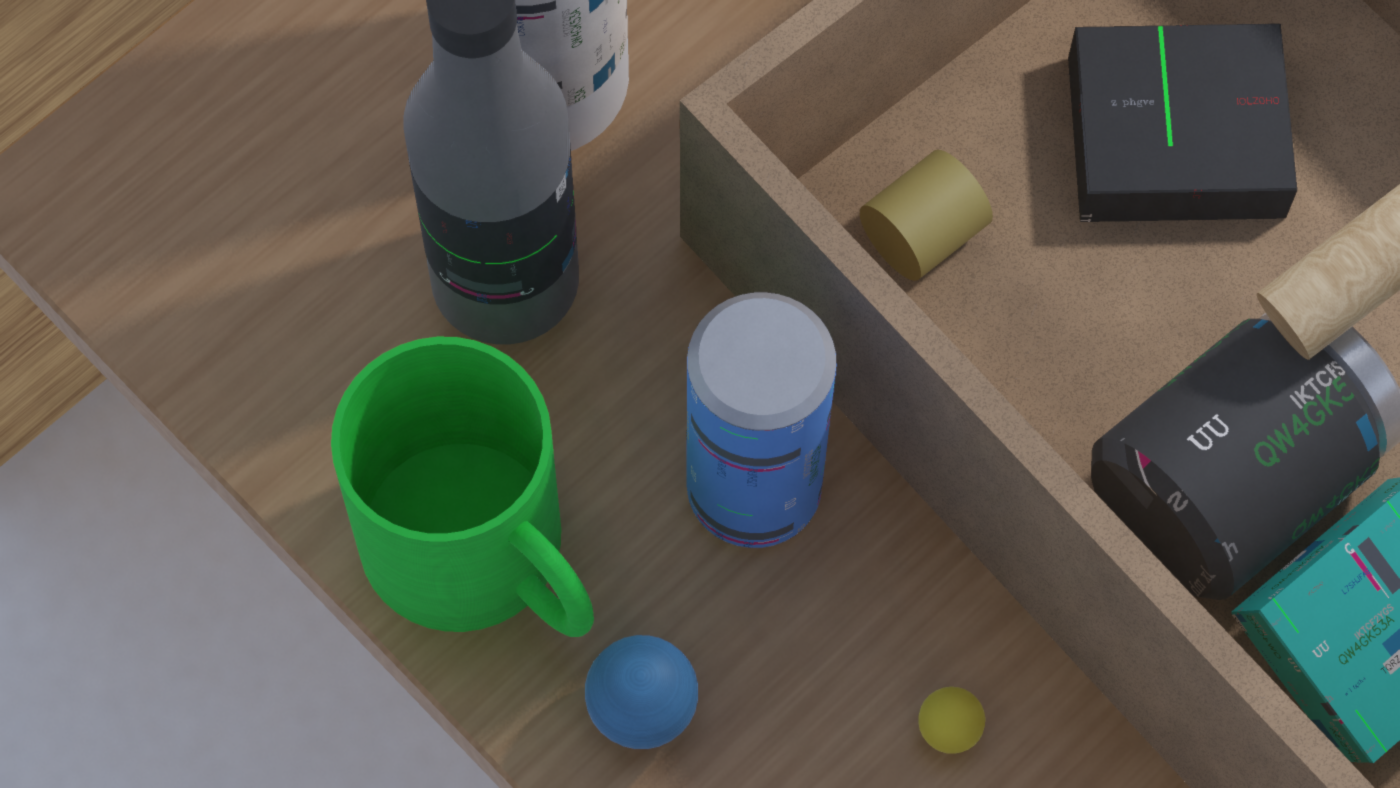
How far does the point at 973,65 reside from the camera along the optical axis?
132.7cm

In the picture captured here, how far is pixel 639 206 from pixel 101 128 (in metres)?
0.224

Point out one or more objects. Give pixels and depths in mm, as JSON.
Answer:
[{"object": "ball", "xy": [951, 720], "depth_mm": 1198}, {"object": "can", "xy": [758, 418], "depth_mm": 1127}]

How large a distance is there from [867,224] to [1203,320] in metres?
0.140

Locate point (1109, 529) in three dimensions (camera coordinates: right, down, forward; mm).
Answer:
(144, 48, 1126)

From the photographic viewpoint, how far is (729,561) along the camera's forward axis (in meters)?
1.247

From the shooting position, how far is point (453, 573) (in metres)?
1.172

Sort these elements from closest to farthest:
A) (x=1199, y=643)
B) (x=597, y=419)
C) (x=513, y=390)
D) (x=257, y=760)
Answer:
(x=1199, y=643), (x=513, y=390), (x=597, y=419), (x=257, y=760)

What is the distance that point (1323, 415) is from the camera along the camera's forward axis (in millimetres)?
1189

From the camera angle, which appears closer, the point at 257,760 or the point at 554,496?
the point at 554,496

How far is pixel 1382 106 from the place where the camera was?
132.0 cm

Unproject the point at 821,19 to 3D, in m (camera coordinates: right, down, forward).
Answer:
(0.046, -0.141, 1.202)

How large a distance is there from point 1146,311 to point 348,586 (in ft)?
1.103

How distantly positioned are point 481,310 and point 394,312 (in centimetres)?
5.1

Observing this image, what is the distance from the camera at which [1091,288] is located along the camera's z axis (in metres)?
1.289

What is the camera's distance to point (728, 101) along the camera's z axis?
1188mm

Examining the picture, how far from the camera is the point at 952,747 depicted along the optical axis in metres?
1.202

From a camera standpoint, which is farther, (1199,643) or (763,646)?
(763,646)
